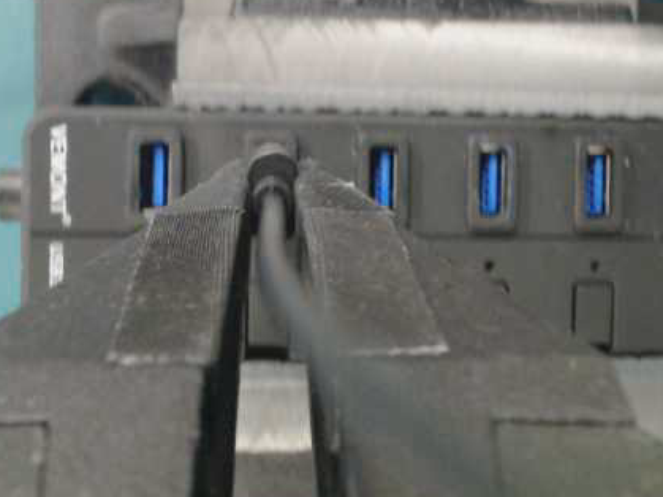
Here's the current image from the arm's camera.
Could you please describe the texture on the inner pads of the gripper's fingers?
The pads have a pattern of fine, closely spaced ridges.
Camera-to-pixel (x=443, y=178) range? I need it in m. Leave out the unit.
0.190
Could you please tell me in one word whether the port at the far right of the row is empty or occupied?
Empty
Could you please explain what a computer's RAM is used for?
RAM temporarily holds the data and programs that the computer is actively using.
Does pixel (x=279, y=103) lie beyond 0.1 meters of the camera? True or false?
true
How far does pixel (x=220, y=32) lie from the point of view of this shot? I need it in m. Leave out the unit.
0.185
Which one is deeper in the image, the fixed hub at (x=570, y=228) or pixel (x=41, y=326)?
fixed hub at (x=570, y=228)
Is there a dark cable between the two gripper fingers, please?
Yes, there is.
